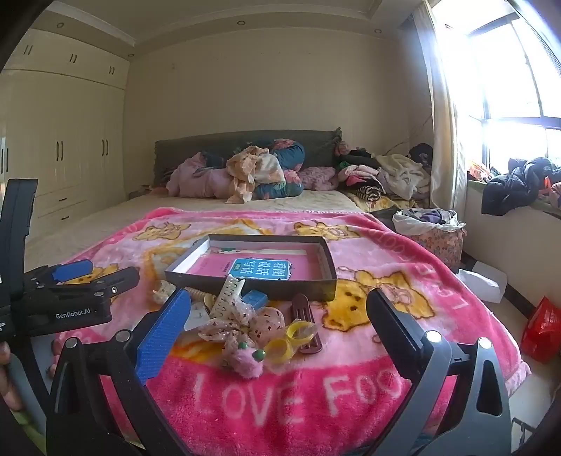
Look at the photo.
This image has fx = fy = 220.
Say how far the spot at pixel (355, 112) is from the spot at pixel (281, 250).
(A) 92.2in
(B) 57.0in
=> A
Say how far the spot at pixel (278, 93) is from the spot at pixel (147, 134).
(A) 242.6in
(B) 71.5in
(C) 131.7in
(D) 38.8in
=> B
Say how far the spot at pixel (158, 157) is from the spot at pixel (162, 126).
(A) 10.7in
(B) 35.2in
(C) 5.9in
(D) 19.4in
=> D
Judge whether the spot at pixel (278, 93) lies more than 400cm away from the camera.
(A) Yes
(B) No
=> B
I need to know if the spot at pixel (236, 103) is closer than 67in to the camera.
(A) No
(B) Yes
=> A
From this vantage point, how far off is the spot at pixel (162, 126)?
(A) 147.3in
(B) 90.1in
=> B
